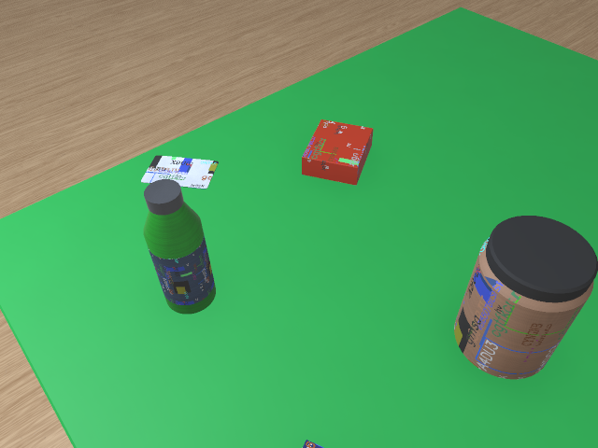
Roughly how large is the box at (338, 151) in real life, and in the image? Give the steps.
Real size ~ 7.4 cm
Edge pixels: (308, 145), (366, 157)
Apparent size = sqrt((366 - 308)**2 + (157 - 145)**2) = 59 px
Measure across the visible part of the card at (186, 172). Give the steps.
Real size ~ 8.4 cm
Edge pixels: (148, 168), (212, 175)
Apparent size = sqrt((212 - 148)**2 + (175 - 168)**2) = 64 px
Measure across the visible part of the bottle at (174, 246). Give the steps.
Real size ~ 4.8 cm
Edge pixels: (150, 255), (203, 237)
Apparent size = sqrt((203 - 150)**2 + (255 - 237)**2) = 56 px
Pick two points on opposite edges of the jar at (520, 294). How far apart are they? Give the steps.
Real size ~ 14.2 cm
Edge pixels: (474, 365), (565, 225)
Apparent size = sqrt((565 - 474)**2 + (365 - 225)**2) = 167 px
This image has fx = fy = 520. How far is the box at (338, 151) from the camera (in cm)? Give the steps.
Depth = focal length * real size / apparent size = 520 * 7.4 / 59 = 65.2 cm
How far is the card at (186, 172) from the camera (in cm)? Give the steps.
Depth = focal length * real size / apparent size = 520 * 8.4 / 64 = 68.2 cm
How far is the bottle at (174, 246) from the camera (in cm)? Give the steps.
Depth = focal length * real size / apparent size = 520 * 4.8 / 56 = 44.6 cm
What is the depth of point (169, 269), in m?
0.459
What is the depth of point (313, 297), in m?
0.520
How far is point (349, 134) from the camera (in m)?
0.658
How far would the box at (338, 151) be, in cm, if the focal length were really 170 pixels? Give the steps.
Depth = focal length * real size / apparent size = 170 * 7.4 / 59 = 21.3 cm
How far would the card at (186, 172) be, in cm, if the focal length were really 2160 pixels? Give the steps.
Depth = focal length * real size / apparent size = 2160 * 8.4 / 64 = 283.5 cm
